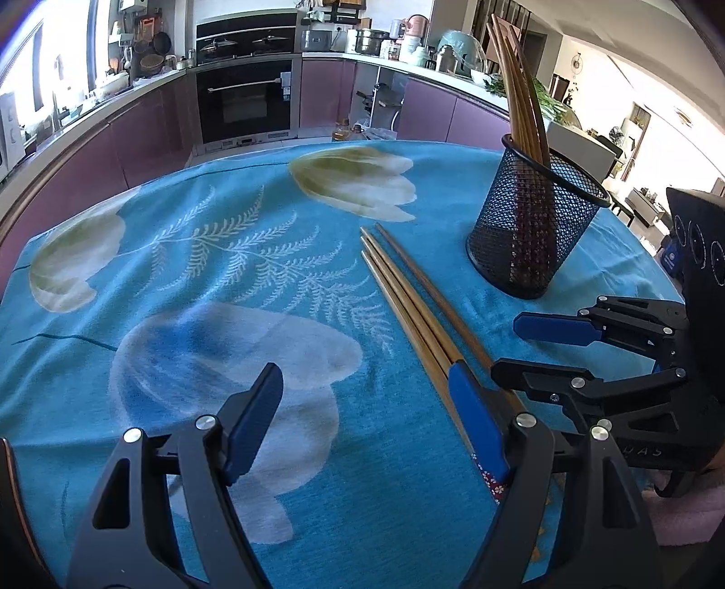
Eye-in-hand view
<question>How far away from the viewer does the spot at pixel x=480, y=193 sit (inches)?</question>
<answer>Maybe 11 in.</answer>
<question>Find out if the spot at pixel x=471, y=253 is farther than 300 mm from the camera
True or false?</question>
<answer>False.</answer>
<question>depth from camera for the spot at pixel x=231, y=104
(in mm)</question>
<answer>The camera is 1658 mm from the spot at pixel x=231, y=104.</answer>
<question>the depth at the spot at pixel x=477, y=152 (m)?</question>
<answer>It's about 0.34 m away.</answer>
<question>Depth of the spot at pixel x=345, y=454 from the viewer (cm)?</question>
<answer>Its depth is about 11 cm.</answer>
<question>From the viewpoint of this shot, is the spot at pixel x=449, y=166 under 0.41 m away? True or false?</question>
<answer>True.</answer>
